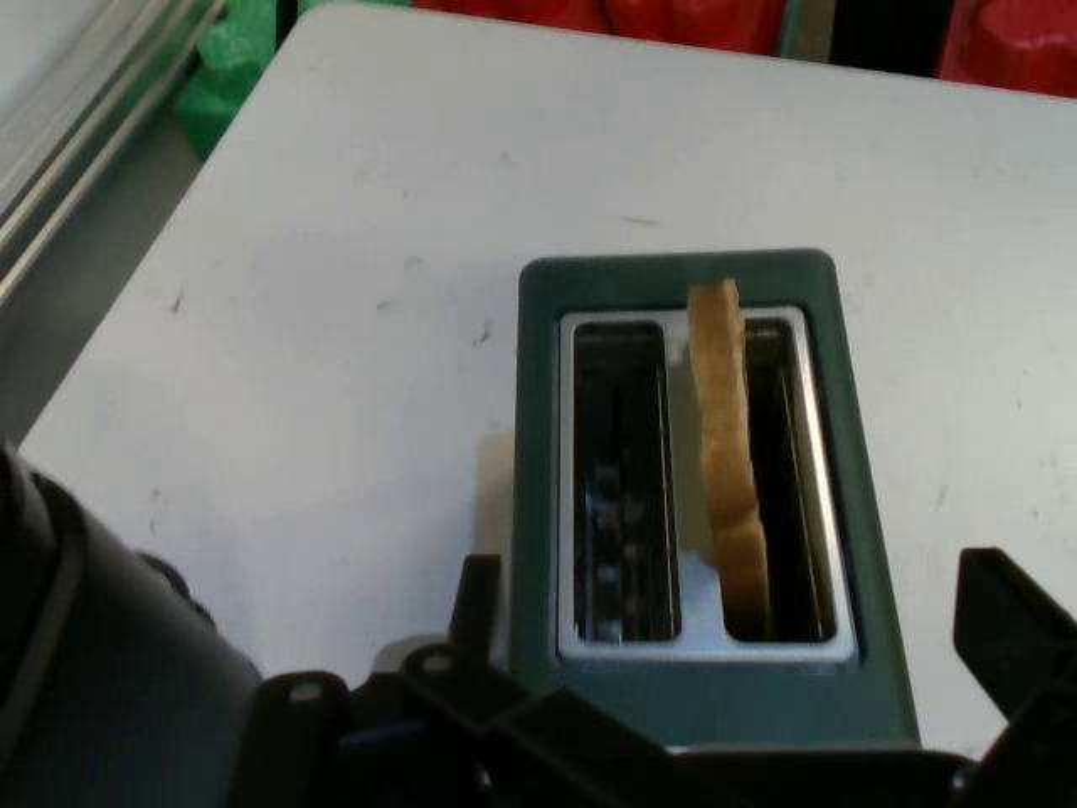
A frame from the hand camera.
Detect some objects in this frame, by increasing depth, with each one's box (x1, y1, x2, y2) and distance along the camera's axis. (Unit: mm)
- green plastic object: [510, 249, 919, 747]; 310 mm
- bread slice: [687, 279, 771, 640]; 332 mm
- green toaster: [508, 249, 919, 747]; 413 mm
- red plastic object: [937, 0, 1077, 98]; 756 mm
- green plastic object: [175, 0, 355, 160]; 847 mm

